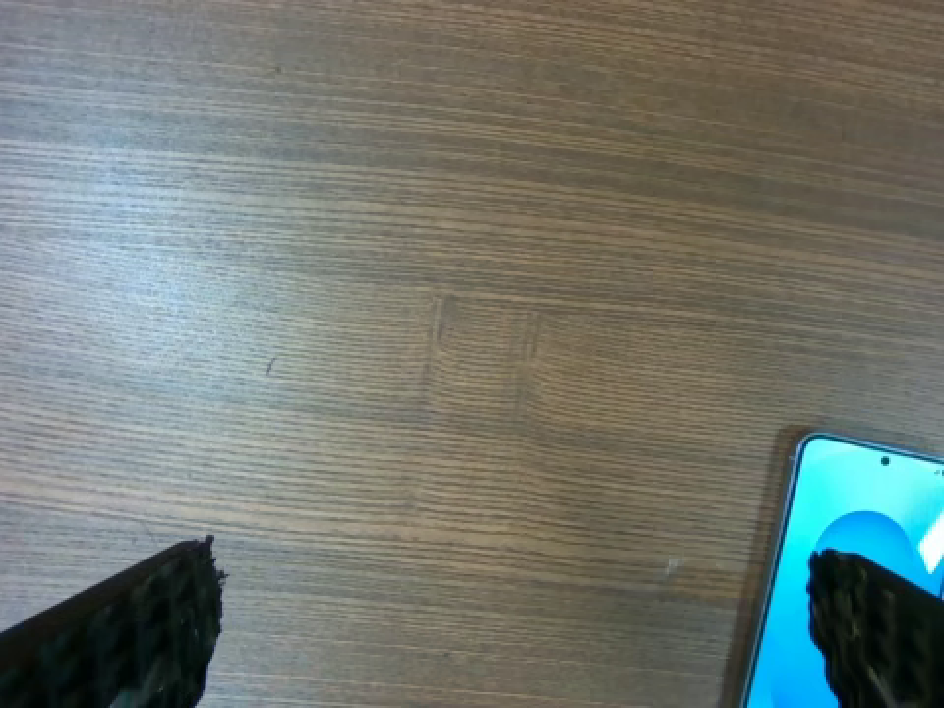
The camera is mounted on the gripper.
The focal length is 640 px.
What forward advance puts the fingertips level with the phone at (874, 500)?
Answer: About 13 centimetres, forward only.
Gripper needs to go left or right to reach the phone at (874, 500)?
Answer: Right.
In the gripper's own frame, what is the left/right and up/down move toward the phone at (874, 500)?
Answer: Move 14 centimetres to the right and 9 centimetres down.
